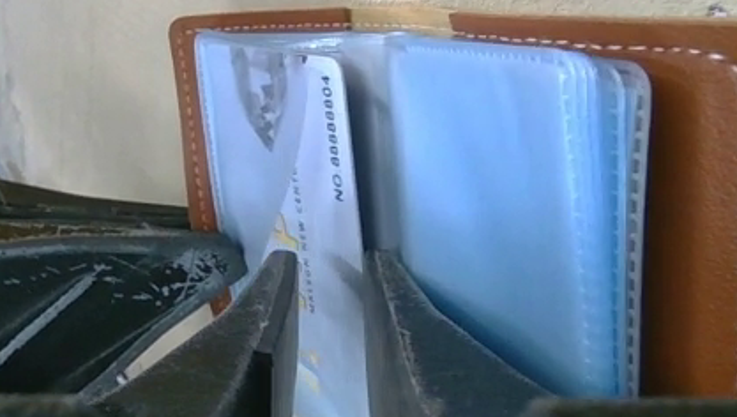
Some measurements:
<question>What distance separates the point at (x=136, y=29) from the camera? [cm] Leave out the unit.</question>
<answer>25.6</answer>
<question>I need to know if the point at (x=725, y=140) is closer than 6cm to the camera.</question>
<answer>no</answer>
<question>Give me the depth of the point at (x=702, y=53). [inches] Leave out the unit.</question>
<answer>3.2</answer>
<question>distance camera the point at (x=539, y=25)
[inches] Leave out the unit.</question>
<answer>4.1</answer>
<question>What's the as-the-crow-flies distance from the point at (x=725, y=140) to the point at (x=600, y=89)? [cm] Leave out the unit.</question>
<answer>1.4</answer>
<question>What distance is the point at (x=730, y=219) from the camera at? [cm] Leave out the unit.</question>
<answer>8.4</answer>
